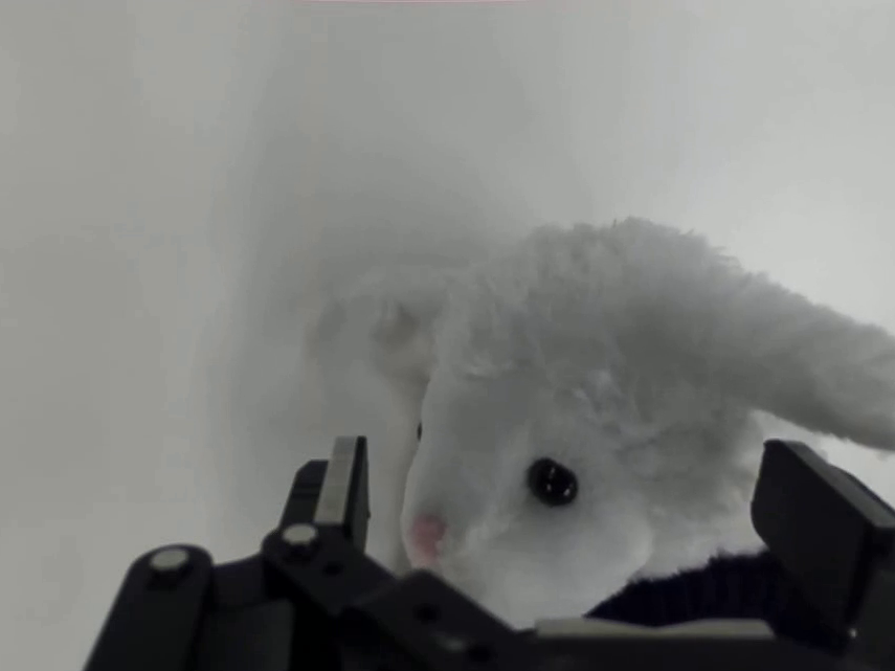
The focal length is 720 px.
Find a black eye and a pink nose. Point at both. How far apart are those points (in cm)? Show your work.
Black eye: at (553, 483), depth ≈ 16.8 cm
Pink nose: at (426, 535), depth ≈ 17.7 cm
Difference across the image ≈ 3.3 cm
Depth difference = 17.7 - 16.8 = 0.9 cm
Total distance = √(difference across the image² + depth difference²) = √(3.3² + 0.9²) = 3.4 cm
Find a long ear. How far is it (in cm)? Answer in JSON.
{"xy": [856, 373], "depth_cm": 12.4}
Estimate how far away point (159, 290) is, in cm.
24.3
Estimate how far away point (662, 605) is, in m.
0.189
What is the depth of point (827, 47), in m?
0.256
